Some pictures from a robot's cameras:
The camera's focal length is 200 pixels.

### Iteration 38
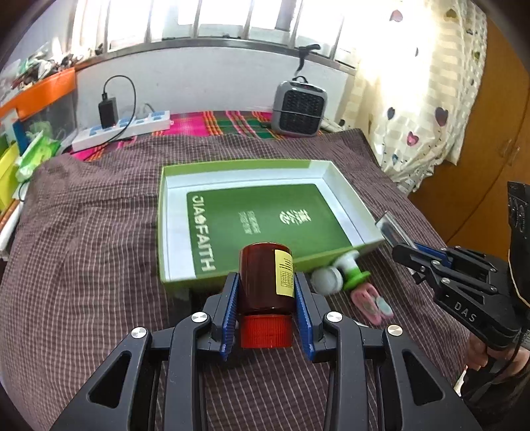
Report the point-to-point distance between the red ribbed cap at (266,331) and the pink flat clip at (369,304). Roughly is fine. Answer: 135 mm.

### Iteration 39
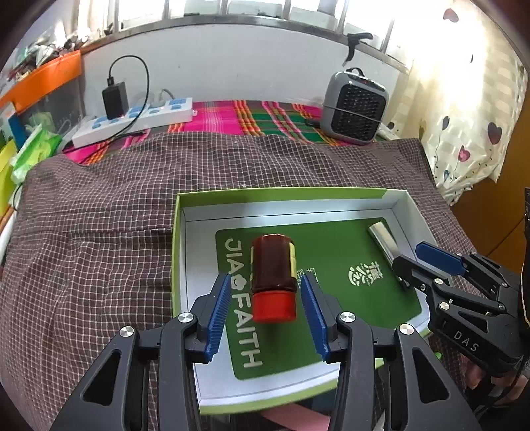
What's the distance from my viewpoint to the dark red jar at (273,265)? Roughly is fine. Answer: 122 mm.
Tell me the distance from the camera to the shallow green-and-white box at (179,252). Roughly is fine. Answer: 128 mm.
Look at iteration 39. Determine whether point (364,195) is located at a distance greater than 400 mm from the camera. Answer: No.
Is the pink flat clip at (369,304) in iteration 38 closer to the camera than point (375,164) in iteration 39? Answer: Yes.
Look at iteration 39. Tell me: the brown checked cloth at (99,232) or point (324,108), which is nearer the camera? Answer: The brown checked cloth at (99,232).
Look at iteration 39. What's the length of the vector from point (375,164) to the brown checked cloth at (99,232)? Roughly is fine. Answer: 364 mm.
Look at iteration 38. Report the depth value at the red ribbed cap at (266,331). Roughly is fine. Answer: 88 mm.
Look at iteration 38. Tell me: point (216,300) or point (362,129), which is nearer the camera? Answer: Point (216,300).
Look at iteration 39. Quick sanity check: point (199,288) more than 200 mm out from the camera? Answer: No.
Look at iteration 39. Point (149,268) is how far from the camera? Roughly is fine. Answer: 142 mm.
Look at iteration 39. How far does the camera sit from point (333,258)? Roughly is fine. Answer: 169 mm.
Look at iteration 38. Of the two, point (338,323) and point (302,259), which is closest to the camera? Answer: Point (338,323).
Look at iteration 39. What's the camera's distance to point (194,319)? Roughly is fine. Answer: 75 mm.
